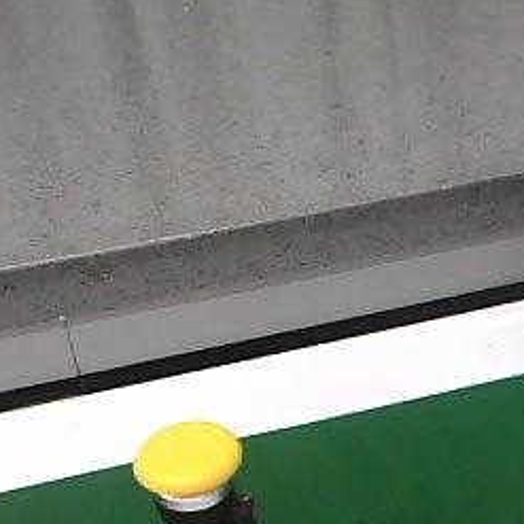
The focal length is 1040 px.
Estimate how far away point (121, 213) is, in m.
0.625
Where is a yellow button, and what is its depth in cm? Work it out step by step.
Pixel: (194, 457)
Edges: (136, 459), (240, 459)
Span in the image = 240 − 136 = 104 px
Physical span ≈ 3.6 cm
Distance = focal length × physical span / span in the image = 1040 × 3.6 / 104 = 36.0 cm
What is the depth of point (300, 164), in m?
0.665
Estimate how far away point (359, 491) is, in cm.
45.6
